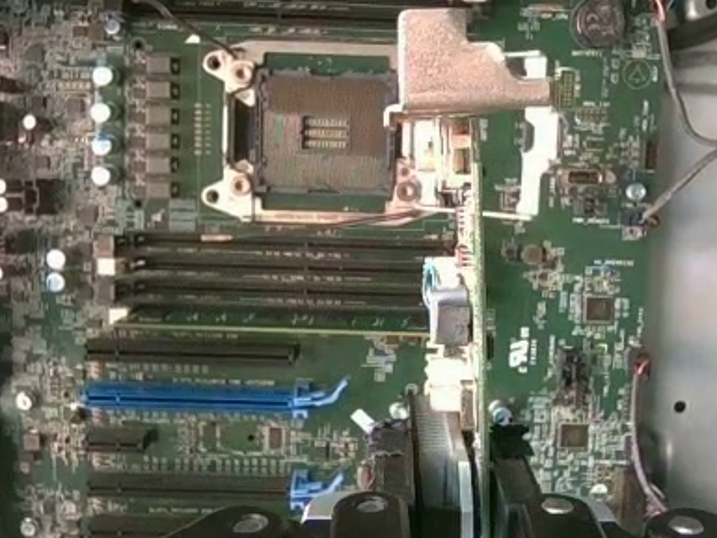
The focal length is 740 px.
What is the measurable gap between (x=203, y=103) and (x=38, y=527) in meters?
0.205

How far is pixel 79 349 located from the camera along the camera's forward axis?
1.081ft

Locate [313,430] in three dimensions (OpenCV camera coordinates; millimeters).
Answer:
(-19, 72, 330)

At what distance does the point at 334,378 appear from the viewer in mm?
326

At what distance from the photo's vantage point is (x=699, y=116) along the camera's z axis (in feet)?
1.050

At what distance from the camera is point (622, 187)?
0.309 meters

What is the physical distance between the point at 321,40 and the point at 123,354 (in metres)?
0.159

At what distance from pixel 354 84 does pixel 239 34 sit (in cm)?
5.2

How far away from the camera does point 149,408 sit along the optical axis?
1.087ft

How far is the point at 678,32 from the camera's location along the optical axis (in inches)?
12.23

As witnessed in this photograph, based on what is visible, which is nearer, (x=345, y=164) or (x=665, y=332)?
(x=345, y=164)

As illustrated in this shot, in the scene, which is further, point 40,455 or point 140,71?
point 40,455

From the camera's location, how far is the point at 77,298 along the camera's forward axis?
326 mm

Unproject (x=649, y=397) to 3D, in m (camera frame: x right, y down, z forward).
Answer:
(0.137, 0.060, 0.339)

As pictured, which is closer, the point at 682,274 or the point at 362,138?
the point at 362,138

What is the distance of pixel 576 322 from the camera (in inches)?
12.57

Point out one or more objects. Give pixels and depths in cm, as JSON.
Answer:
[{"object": "motherboard", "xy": [557, 250], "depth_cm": 31.5}]

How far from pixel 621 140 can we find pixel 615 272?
0.058 m
